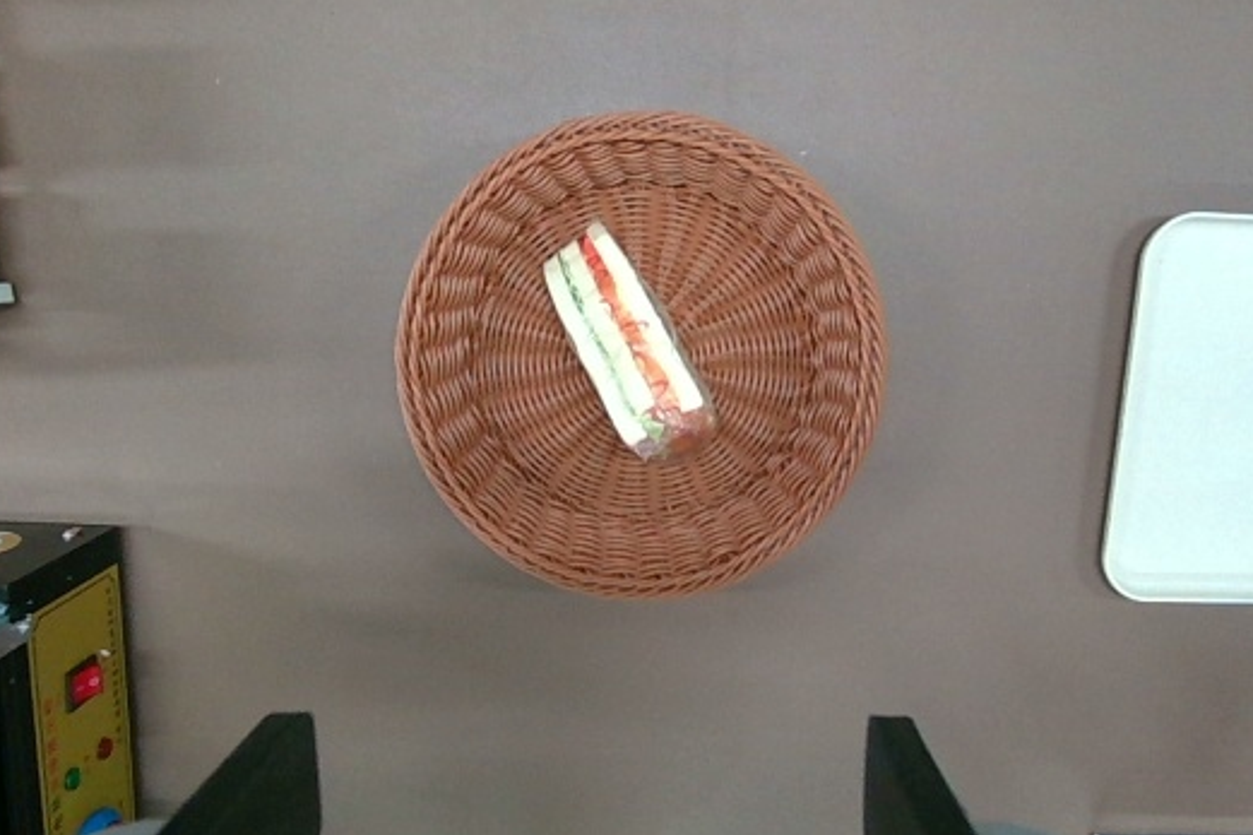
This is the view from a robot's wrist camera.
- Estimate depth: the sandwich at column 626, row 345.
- ~51.1 cm
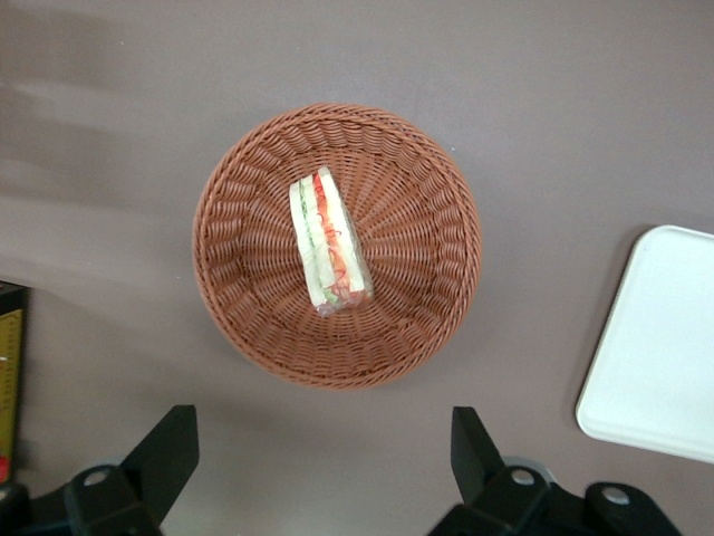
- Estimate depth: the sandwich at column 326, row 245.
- ~38.8 cm
